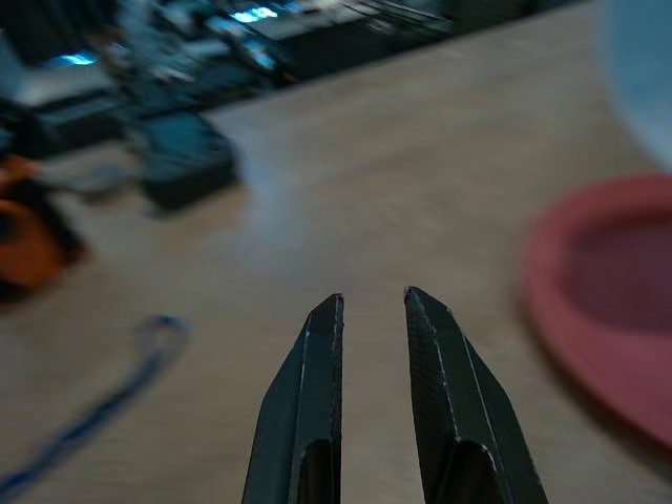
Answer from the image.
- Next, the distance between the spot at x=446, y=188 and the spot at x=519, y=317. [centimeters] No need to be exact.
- That's roughly 14 centimeters.
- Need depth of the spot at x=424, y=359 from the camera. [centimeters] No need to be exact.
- Close to 9 centimeters.
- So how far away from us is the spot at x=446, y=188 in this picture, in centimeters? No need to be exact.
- Somewhere near 35 centimeters.
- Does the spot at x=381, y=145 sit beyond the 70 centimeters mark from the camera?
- no
